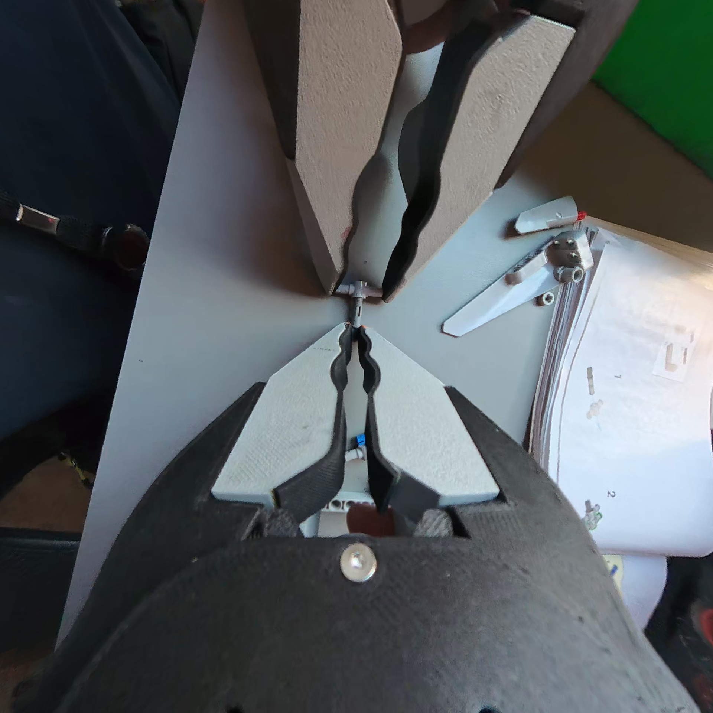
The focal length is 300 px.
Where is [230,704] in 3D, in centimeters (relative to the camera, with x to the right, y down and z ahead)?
(-1.5, 4.3, 3.7)

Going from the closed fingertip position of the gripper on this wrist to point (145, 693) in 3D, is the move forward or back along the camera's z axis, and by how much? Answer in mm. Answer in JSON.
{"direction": "back", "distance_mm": 115}

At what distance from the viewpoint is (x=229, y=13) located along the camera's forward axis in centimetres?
12.8

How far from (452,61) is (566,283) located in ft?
0.452

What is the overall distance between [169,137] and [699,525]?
415 millimetres

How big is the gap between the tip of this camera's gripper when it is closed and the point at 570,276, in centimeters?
12.1

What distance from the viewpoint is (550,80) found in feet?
0.273

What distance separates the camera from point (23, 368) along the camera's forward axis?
0.156 metres

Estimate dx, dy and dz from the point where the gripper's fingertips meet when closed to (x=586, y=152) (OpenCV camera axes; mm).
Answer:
(129, -100, 14)

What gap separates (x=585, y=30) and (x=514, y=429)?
6.64 inches

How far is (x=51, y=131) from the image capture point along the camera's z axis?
0.433ft

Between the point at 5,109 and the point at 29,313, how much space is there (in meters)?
0.085

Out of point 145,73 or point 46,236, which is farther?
point 145,73

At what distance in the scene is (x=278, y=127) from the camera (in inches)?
3.24

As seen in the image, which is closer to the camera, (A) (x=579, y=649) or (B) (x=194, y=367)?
(A) (x=579, y=649)

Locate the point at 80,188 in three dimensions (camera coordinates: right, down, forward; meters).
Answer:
(-0.137, -0.083, 0.148)

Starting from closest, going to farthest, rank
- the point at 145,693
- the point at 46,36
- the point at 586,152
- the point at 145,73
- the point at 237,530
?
the point at 145,693 < the point at 237,530 < the point at 46,36 < the point at 586,152 < the point at 145,73

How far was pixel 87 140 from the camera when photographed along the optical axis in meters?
0.146

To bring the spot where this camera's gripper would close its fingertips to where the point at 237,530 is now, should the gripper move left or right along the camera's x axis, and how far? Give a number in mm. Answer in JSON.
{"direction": "left", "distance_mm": 23}

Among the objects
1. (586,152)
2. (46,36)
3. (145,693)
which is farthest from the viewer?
(586,152)

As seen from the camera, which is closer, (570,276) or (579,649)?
(579,649)

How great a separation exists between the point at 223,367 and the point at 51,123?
129mm

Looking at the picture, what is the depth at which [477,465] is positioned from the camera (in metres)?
0.071

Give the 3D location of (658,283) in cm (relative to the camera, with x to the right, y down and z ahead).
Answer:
(18.2, -4.4, 18.0)

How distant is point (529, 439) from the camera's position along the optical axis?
0.590 feet

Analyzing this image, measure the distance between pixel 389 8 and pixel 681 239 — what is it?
0.228m

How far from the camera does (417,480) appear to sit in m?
0.067
